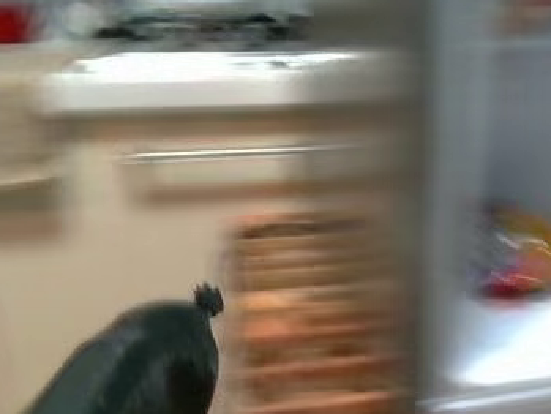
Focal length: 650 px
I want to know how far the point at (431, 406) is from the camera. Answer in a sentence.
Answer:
The point at (431, 406) sits about 32.9 cm away.
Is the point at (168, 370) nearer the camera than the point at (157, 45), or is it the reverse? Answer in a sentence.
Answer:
The point at (168, 370) sits closer.
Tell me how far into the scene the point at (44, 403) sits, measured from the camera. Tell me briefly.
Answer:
Around 7.0 cm.
